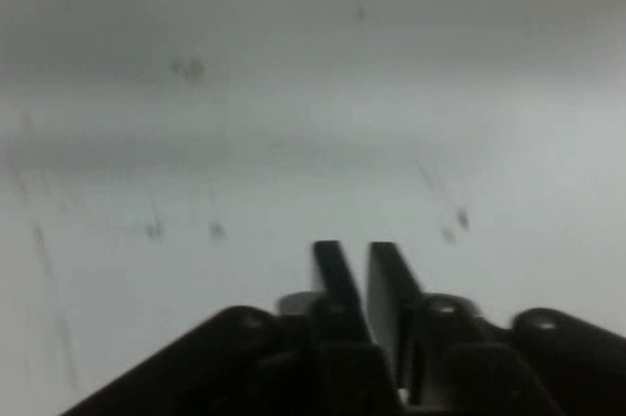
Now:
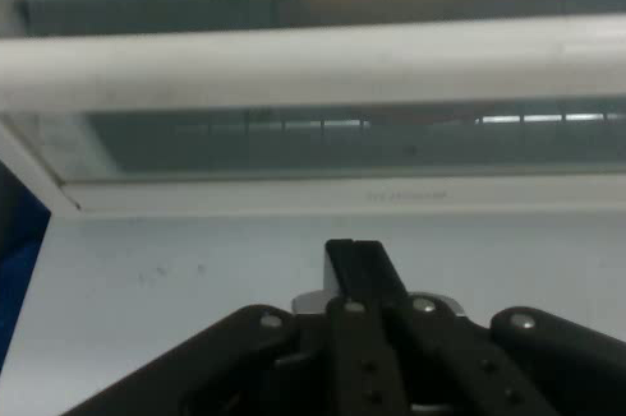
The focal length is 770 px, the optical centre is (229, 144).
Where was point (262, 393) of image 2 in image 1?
moved
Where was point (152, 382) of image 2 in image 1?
on the gripper
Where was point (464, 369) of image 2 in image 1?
on the gripper
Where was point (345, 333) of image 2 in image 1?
on the gripper
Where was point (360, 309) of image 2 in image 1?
on the gripper
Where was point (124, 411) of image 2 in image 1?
on the gripper
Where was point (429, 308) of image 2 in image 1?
on the gripper
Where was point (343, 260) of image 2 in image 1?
on the gripper
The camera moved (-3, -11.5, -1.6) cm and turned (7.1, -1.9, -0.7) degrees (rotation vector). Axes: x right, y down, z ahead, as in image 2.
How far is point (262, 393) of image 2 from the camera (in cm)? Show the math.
Match in image 1: it moved, so can't triangulate
Estimated depth ~ 12.8 cm
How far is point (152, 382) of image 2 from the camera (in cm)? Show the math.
Match in image 1: it moves with the camera, so can't triangulate
Estimated depth ~ 11.4 cm
